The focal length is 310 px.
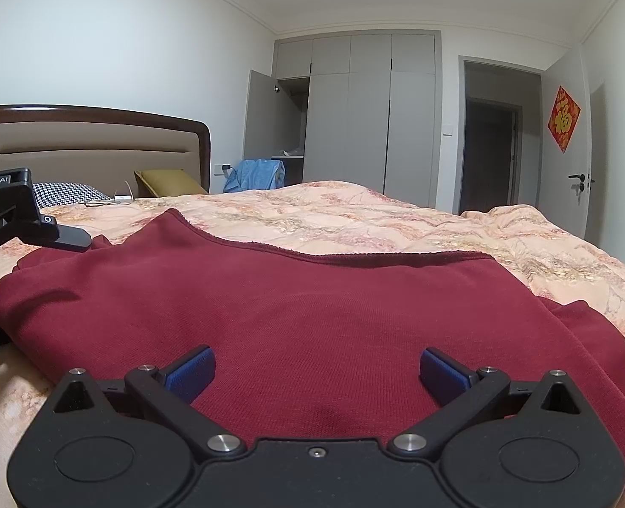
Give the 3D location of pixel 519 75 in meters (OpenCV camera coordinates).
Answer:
(2.034, -1.817, 2.288)

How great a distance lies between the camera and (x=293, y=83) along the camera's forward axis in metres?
3.162

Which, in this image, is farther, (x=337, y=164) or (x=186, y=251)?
(x=337, y=164)

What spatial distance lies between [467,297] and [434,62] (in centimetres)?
306.1

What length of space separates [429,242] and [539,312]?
1.179ft

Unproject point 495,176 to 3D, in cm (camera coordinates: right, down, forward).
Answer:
(247.5, -108.6, 372.7)

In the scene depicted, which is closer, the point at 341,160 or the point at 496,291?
the point at 496,291

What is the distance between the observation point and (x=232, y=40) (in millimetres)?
2475

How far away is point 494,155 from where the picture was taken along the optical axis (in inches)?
144.60

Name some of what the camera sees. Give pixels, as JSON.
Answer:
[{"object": "maroon garment", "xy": [297, 305]}, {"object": "floral bedspread", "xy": [356, 212]}]

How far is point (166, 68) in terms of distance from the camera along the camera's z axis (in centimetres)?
193.4

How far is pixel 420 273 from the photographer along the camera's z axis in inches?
11.26

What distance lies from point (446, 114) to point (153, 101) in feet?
7.991

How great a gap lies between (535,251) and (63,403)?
677 mm

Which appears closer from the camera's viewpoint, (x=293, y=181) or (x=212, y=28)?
(x=212, y=28)

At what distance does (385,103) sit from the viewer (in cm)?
270.1

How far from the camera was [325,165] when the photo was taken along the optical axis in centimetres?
302.7

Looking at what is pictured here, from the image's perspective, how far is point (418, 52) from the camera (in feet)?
8.132
